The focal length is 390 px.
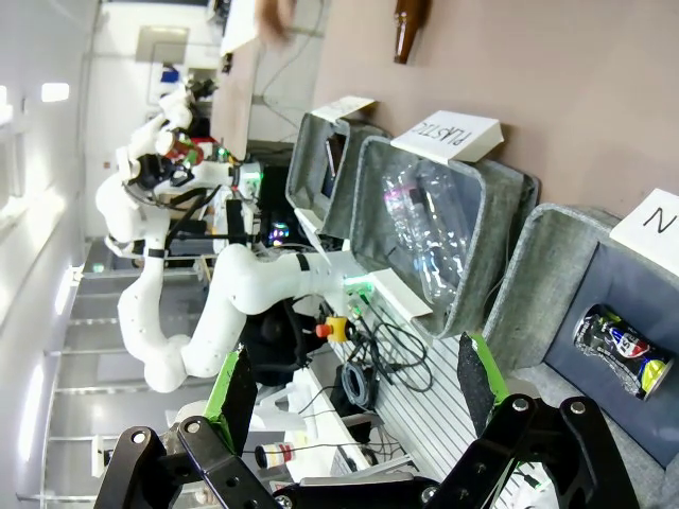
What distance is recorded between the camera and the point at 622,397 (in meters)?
0.267

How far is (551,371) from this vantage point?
1.140 feet

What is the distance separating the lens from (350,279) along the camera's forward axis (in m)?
0.932

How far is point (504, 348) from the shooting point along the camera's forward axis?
1.187 feet
